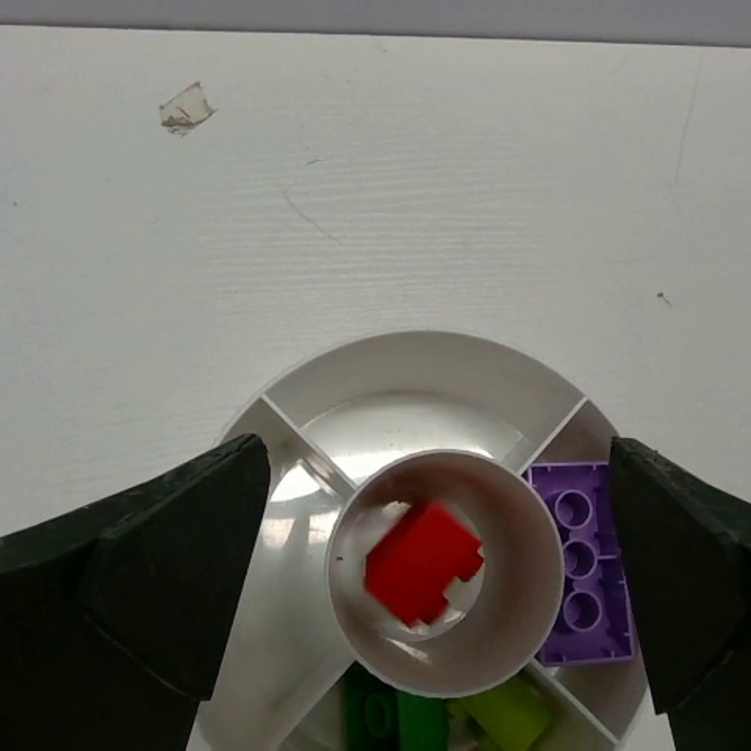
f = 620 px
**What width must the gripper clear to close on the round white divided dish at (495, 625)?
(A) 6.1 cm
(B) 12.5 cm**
A

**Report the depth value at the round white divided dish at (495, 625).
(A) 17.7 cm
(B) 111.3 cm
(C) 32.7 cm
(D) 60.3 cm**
A

